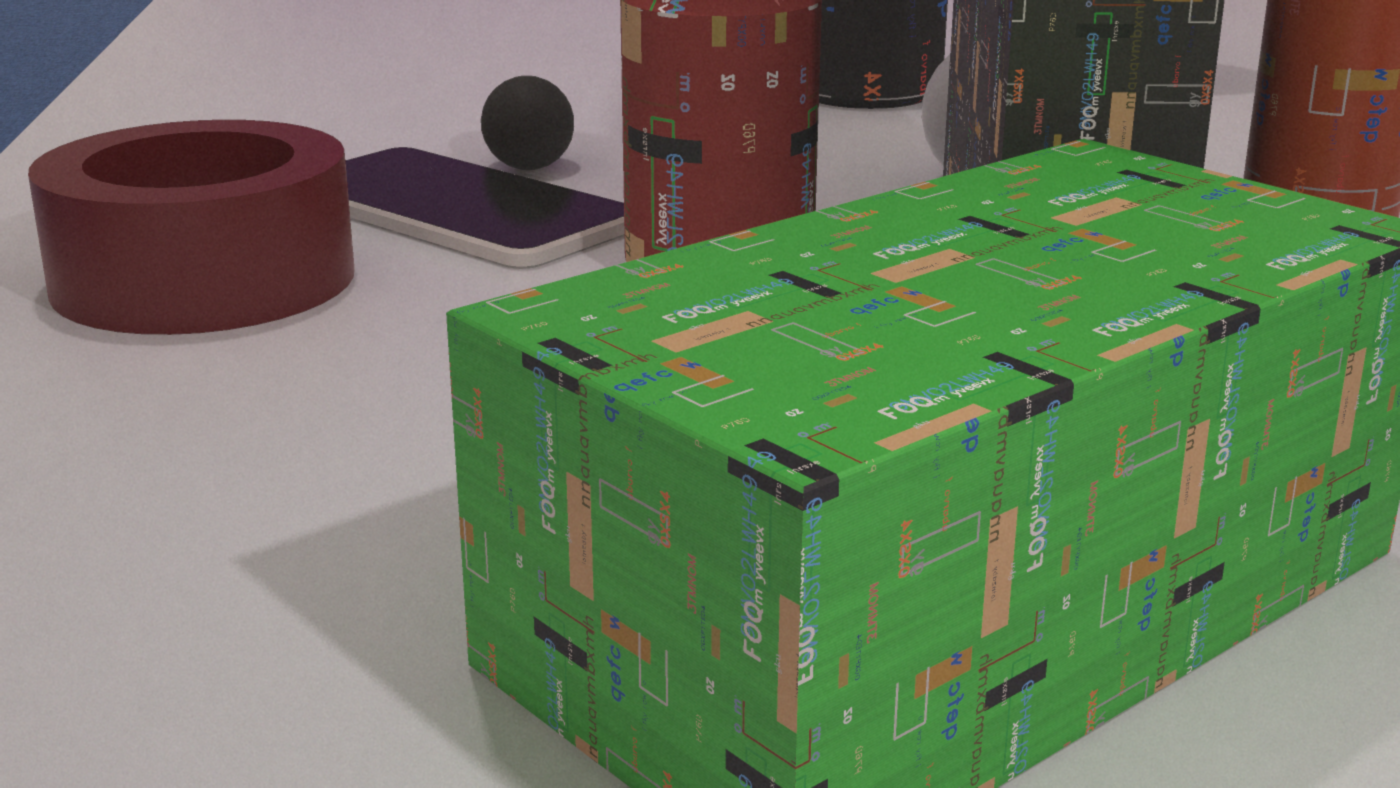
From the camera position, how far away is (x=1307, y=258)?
0.396 meters

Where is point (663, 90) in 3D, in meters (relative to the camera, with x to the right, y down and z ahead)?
(-0.013, -0.107, 0.601)

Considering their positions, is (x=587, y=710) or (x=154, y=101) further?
(x=154, y=101)

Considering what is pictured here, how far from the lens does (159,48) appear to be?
102.4cm

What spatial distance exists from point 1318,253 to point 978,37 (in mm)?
197

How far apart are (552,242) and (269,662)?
0.292 meters

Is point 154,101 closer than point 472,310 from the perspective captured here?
No

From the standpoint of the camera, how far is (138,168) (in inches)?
25.87

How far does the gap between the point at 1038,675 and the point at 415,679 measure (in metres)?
0.144

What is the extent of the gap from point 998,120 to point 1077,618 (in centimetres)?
21.0

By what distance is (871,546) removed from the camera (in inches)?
11.99

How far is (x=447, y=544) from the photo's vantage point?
45.8cm

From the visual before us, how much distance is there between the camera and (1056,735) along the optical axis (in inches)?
14.49

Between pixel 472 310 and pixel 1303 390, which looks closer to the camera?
pixel 472 310

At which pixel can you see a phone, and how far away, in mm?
(477, 208), 705 mm

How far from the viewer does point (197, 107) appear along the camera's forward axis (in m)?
0.893

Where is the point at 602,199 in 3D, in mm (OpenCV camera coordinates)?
(-41, -82, 716)

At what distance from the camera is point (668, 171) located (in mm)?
612
